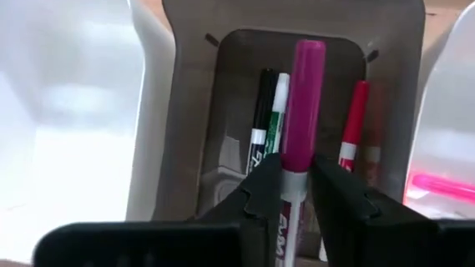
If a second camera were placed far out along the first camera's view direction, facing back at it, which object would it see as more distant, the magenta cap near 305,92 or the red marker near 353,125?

the magenta cap

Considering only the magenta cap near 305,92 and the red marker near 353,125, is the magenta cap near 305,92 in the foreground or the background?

the foreground

